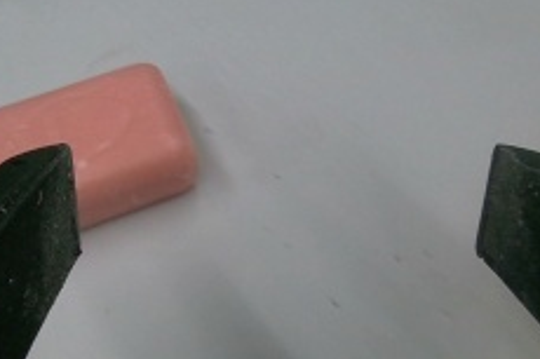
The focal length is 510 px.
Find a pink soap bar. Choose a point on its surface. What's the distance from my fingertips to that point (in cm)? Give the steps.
Where the fingertips would meet: pixel (276, 193), depth: about 11.2 cm
Pink soap bar: pixel (111, 113), depth: about 18.6 cm
Forward = object depth - fingertip depth = 18.6 - 11.2 = 7.4 cm
Right of the fingertips: about -5.4 cm
Down from the fingertips: about -2.4 cm
Distance = sqrt(forward^2 + right^2 + down^2) = sqrt(7.4^2 + (-5.4)^2 + (-2.4)^2) = 9.5 cm
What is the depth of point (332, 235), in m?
0.18
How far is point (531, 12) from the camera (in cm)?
24.2
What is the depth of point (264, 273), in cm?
17.4
